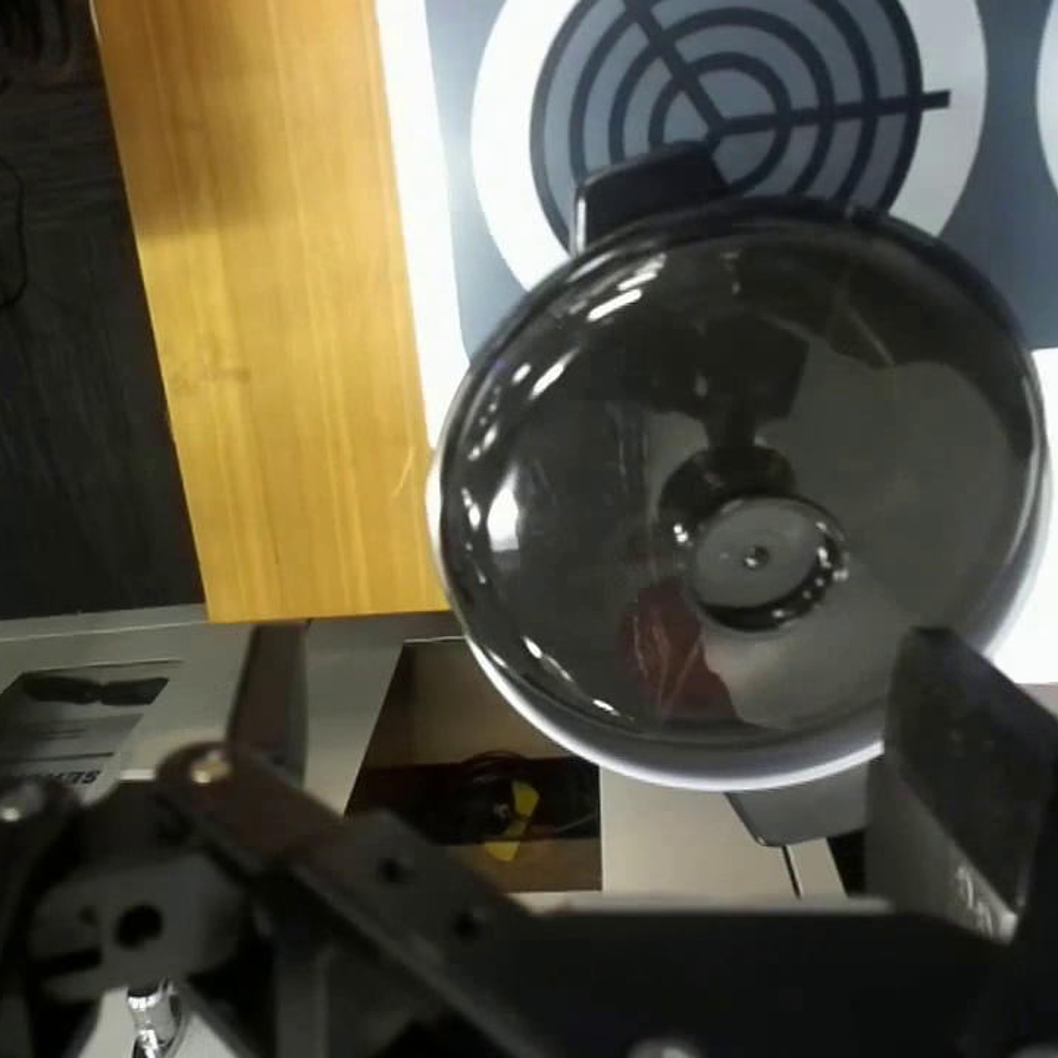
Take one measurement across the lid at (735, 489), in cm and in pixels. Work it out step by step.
Actual span ≈ 12.1 cm
Opposite edges: (521, 707), (961, 262)
Span in pixels = √((961 − 521)² + (707 − 262)²) = 626 px
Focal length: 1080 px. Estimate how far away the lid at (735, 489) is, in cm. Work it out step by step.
Depth = focal length × actual span ÷ span in pixels = 1080 × 12.1 ÷ 626 = 20.9 cm
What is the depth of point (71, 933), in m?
0.108
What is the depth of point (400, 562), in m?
0.861
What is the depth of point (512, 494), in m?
0.207
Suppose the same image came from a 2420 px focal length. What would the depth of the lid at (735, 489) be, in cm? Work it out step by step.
Depth = focal length × actual span ÷ span in pixels = 2420 × 12.1 ÷ 626 = 46.8 cm
